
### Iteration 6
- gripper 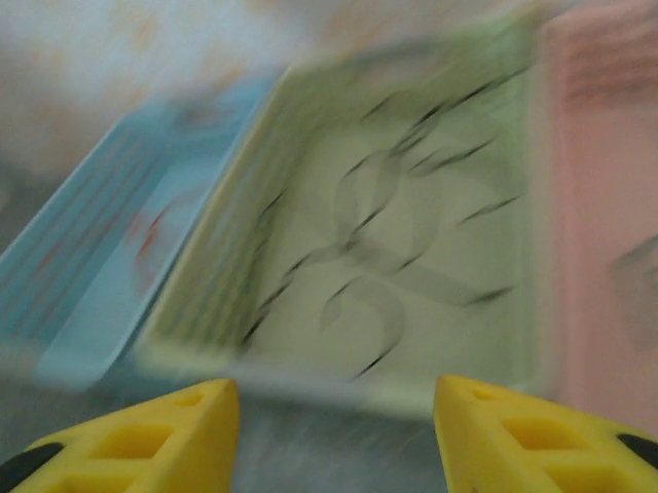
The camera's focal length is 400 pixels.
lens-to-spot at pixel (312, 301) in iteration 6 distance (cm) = 31

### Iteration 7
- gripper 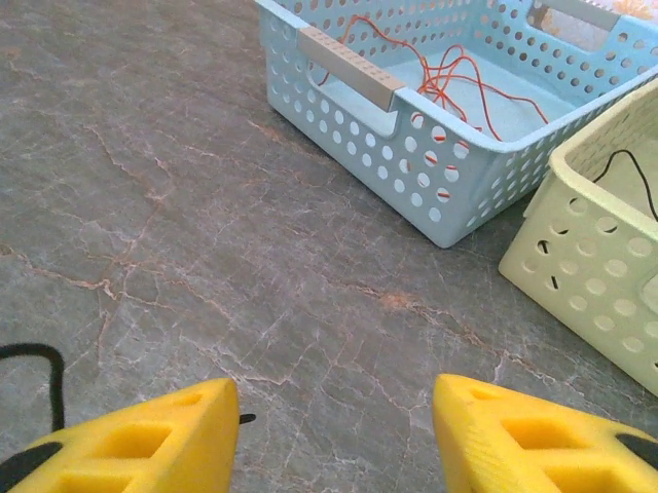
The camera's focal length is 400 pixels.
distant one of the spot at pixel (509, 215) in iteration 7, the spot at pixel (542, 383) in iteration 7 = spot at pixel (509, 215) in iteration 7
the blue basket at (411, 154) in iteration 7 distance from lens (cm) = 22
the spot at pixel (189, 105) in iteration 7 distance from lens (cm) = 32
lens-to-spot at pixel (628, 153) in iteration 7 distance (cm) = 32
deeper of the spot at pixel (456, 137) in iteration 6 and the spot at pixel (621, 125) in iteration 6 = spot at pixel (456, 137) in iteration 6
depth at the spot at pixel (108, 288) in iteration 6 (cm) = 41
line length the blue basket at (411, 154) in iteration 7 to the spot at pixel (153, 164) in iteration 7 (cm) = 17
